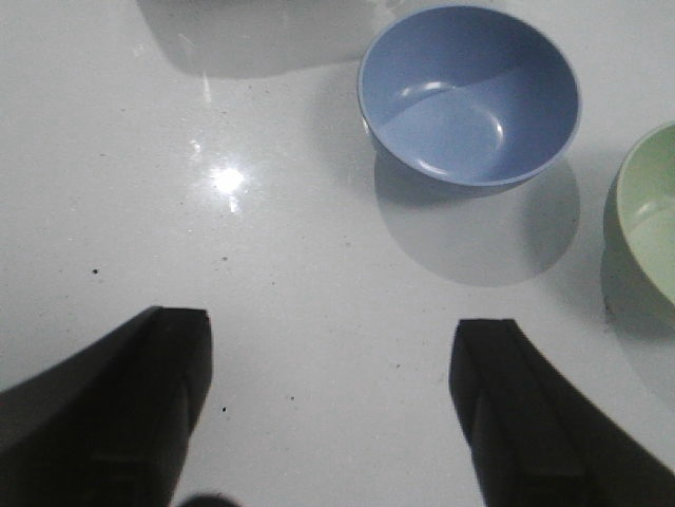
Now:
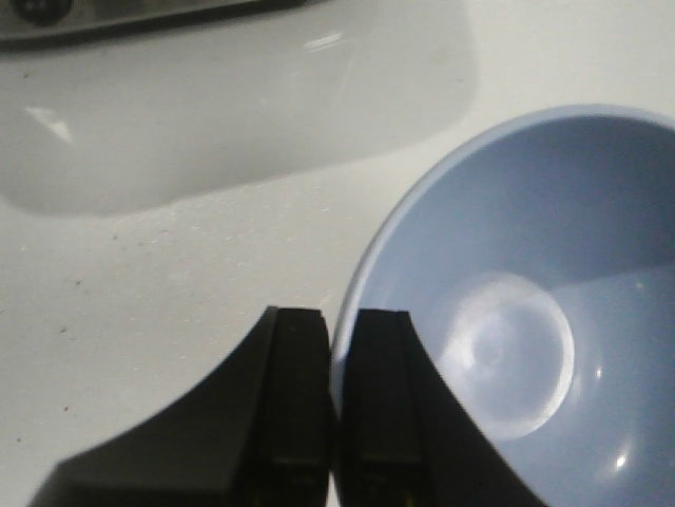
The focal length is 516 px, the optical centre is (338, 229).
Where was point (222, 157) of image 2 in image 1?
[332, 43]
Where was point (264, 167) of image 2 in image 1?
[362, 49]
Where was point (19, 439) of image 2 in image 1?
[187, 206]
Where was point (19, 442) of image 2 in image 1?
[187, 207]
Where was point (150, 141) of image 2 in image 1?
[283, 31]
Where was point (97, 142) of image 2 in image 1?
[247, 31]
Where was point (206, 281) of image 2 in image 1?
[320, 118]
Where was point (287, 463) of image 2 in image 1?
on the gripper
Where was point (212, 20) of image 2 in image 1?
out of view
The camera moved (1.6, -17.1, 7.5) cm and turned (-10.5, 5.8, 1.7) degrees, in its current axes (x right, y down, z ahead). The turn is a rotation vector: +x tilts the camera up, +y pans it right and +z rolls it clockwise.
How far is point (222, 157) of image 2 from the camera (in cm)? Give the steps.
Same point in image 1: (332, 43)
Lens distortion: small
Without the rotation = (332, 43) rotated by (10.5, -5.8, -1.7) degrees = (269, -74)
Parallax in y = -74 - 157 = -231 px
Pixels from centre = -74 - 229 = -303 px
Depth = (focal length * move down - pixels from centre * move ahead) / parallax = (516 * (-17.1) - (-303) * 7.5) / (-231) = (-8823.6 - (-2272.5)) / (-231) = -6551.1 / (-231) = 28.4 cm
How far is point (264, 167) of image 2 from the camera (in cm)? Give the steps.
Same point in image 1: (362, 49)
Lens distortion: small
Without the rotation = (362, 49) rotated by (10.5, -5.8, -1.7) degrees = (302, -66)
Parallax in y = -66 - 167 = -233 px
Pixels from centre = -66 - 229 = -295 px
Depth = (focal length * move down - pixels from centre * move ahead) / parallax = (516 * (-17.1) - (-295) * 7.5) / (-233) = (-8823.6 - (-2212.5)) / (-233) = -6611.1 / (-233) = 28.4 cm
